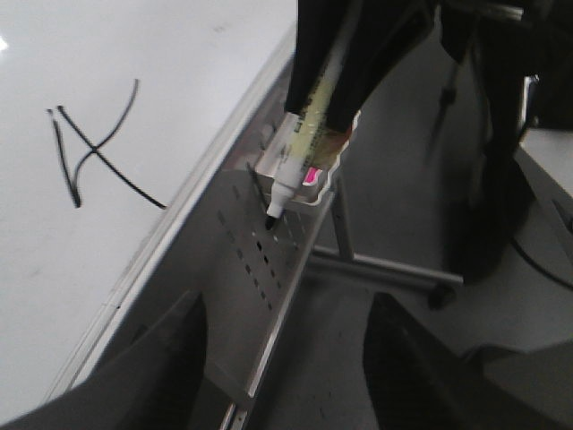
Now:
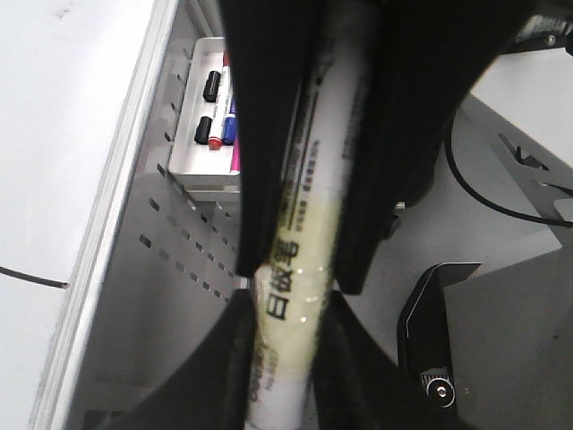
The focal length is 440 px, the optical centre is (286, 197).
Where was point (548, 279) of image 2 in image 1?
out of view
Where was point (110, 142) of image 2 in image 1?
[222, 123]
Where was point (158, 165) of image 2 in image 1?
[248, 163]
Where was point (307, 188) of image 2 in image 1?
moved
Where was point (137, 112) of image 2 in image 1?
[247, 108]
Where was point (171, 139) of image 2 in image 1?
[264, 148]
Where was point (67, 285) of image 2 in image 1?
[165, 207]
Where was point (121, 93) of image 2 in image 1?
[239, 91]
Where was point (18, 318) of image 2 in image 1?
[128, 217]
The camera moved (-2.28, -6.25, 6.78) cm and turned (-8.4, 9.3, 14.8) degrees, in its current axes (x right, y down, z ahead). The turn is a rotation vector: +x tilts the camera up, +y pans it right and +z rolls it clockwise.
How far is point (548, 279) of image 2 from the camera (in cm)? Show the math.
Same point in image 1: out of view, so can't triangulate
Depth ≈ 55.2 cm
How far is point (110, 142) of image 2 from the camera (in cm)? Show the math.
Same point in image 1: (222, 123)
Lens distortion: small
Corrected for the turn = (222, 123) rotated by (8.4, -9.3, -14.8) degrees = (117, 81)
Shift in y = 81 − 142 = -61 px
Pixels from centre = 81 − 197 = -116 px
Depth = (focal length × move down − pixels from centre × move ahead) / shift = (440 × (-6.25) − (-116) × 6.78) / (-61) = (-2750 − (-786.48)) / (-61) = -1963.52 / (-61) = 32.2 cm
